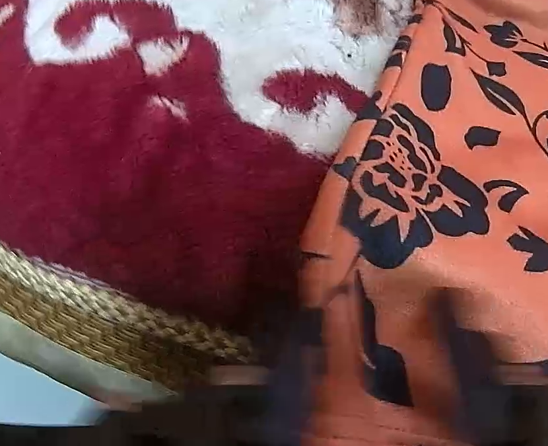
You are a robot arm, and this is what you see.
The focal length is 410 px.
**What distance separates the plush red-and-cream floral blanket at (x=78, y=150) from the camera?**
12.2 cm

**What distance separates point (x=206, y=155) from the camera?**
12.6 cm

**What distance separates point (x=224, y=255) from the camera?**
11.9 cm

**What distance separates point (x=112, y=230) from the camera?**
11.8 cm

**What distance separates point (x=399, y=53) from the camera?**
15.4 cm

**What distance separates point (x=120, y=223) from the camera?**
11.9 cm

